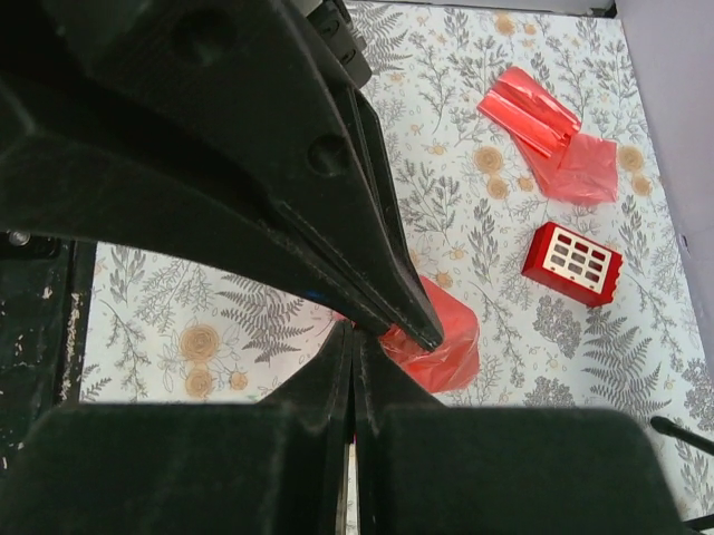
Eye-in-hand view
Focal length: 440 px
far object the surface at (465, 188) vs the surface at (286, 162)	the surface at (465, 188)
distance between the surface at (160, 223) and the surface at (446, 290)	17.8 inches
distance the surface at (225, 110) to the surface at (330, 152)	0.9 inches
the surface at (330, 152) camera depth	3.3 inches
